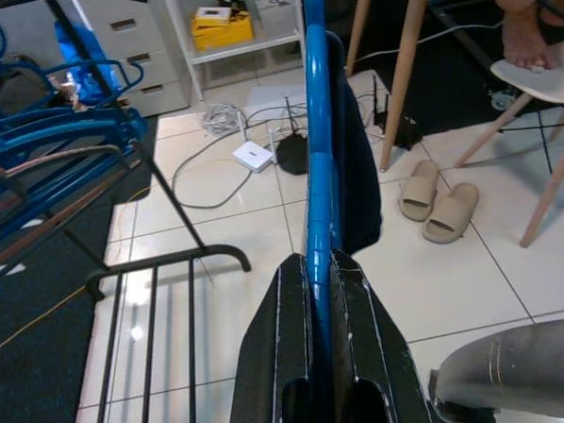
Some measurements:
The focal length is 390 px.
Query: Is point 212,367 set back farther from the camera than the blue bar @ 316,160?
Result: Yes
Query: Estimate the distance between the camera and point 206,343. Roughly is fine.
Result: 1039 mm
Query: Give the depth of point 357,381 relative to the camera. Roughly is fine.
Result: 64 mm
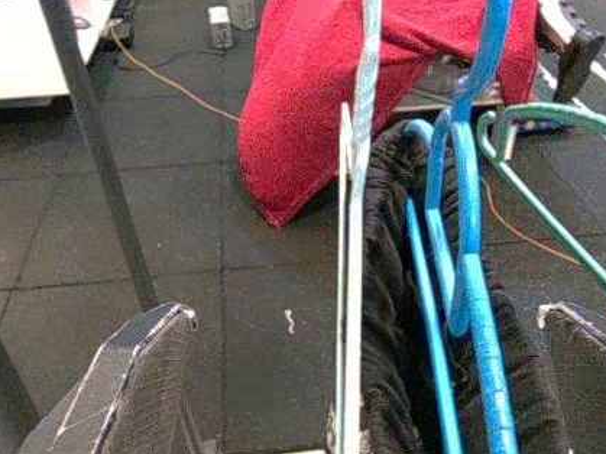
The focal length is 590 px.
Query: Is point 38,447 set back farther from the camera than point 169,408?
Result: No
Query: Estimate the distance between the camera and point 180,314. Roughly is fine.
Result: 108 mm
Query: Give the depth of point 135,388 relative to the camera. Roughly is fine.
Result: 83 mm
